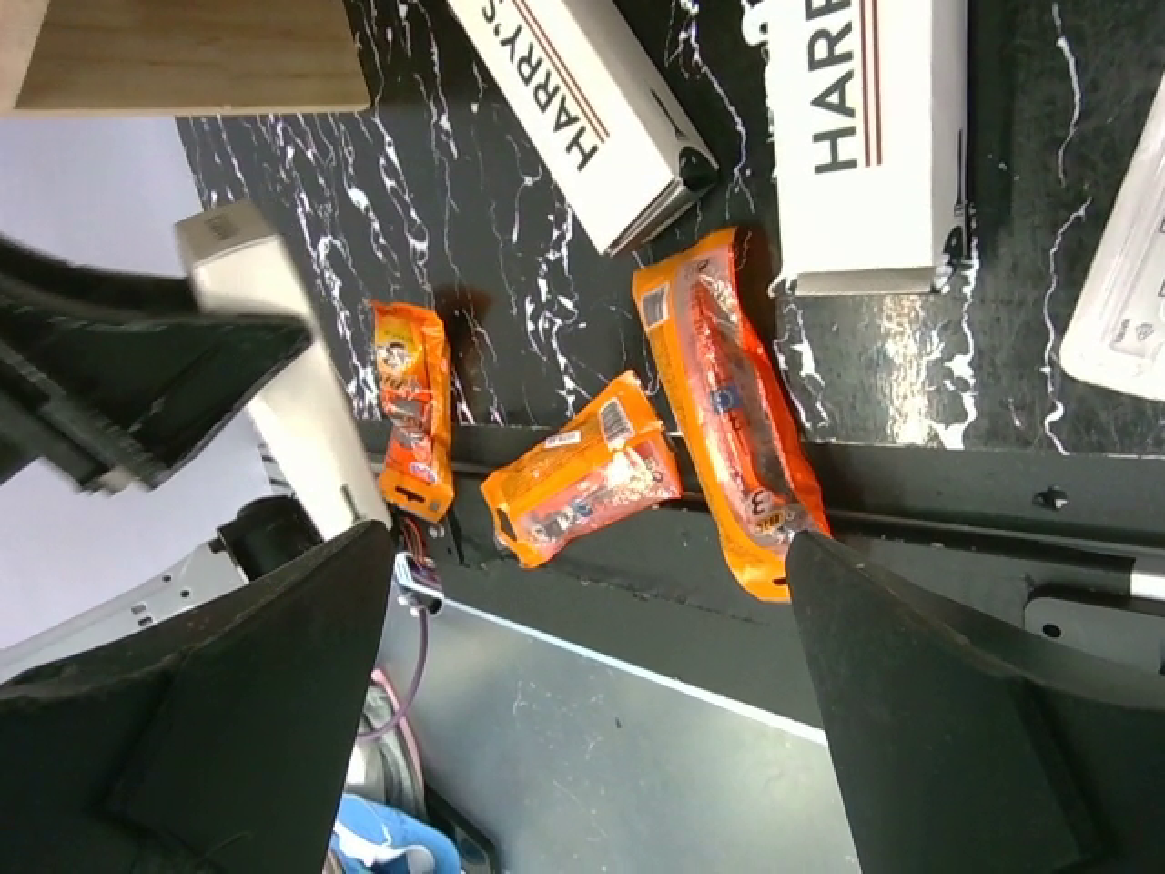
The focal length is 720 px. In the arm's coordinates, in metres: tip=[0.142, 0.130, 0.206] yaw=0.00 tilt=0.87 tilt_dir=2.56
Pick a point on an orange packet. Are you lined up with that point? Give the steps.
Orange packet: pixel (761, 492)
Going straight down, the gripper lands at: (939, 340)
Offset right in the image ≈ -0.055 m
Offset up in the image ≈ -0.078 m
Image right, in the arm's axes = (cos(yaw), sin(yaw)) = (cos(0.00), sin(0.00)) = (1.000, 0.000)
Image up, in the arm's axes = (-sin(yaw), cos(yaw)) = (0.000, 1.000)
Move = offset right × image right + offset up × image up = -0.055 × (1.000, 0.000) + (-0.078) × (0.000, 1.000) = (-0.055, -0.078) m
Goal = tip + move = (0.142, 0.130) + (-0.055, -0.078) = (0.087, 0.052) m
Length of the move = √((-0.055)² + (-0.078)²) = 0.095 m
Lined up (within 0.02 m)? 0.095 ≥ 0.02, so no
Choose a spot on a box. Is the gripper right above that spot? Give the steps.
Box: pixel (628, 162)
Going straight down, the gripper lands at: (939, 340)
Offset right in the image ≈ -0.130 m
Offset up in the image ≈ 0.061 m
Image right, in the arm's axes = (cos(yaw), sin(yaw)) = (cos(0.00), sin(0.00)) = (1.000, 0.000)
Image up, in the arm's axes = (-sin(yaw), cos(yaw)) = (0.000, 1.000)
Move = offset right × image right + offset up × image up = -0.130 × (1.000, 0.000) + 0.061 × (0.000, 1.000) = (-0.130, 0.061) m
Goal = tip + move = (0.142, 0.130) + (-0.130, 0.061) = (0.012, 0.191) m
Length of the move = √((-0.130)² + 0.061²) = 0.144 m
Lined up (within 0.02 m)? 0.144 ≥ 0.02, so no
